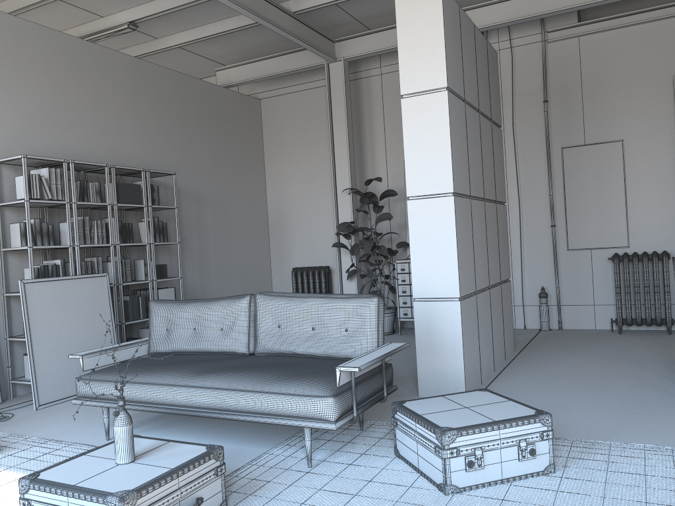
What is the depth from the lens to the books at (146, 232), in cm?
677.3
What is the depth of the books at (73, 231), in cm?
593.8
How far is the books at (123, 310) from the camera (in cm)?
638.8
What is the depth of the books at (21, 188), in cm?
540.5
